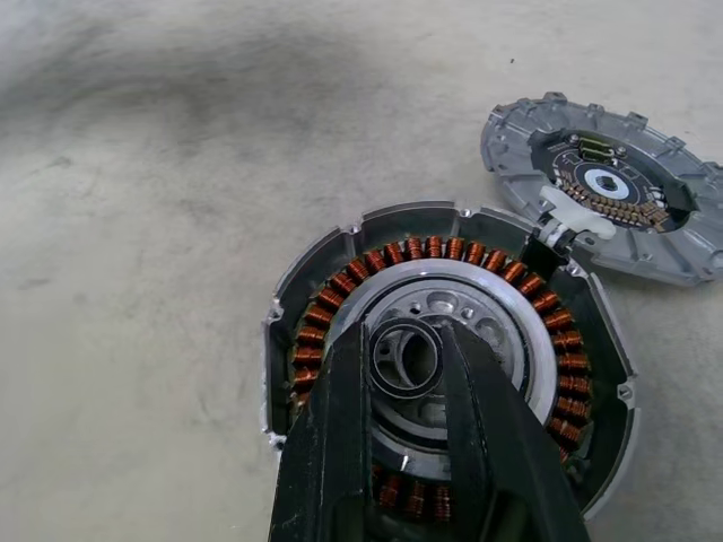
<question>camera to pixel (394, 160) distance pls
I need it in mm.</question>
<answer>185 millimeters</answer>
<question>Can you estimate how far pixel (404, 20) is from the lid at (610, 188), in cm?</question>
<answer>15.3 centimeters</answer>
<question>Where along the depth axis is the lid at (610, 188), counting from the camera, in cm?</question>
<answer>15.3 centimeters</answer>
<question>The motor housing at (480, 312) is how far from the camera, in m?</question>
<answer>0.111 meters</answer>
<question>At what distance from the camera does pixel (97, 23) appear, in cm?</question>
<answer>25.8 centimeters</answer>
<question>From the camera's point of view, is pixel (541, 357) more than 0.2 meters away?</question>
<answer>no</answer>
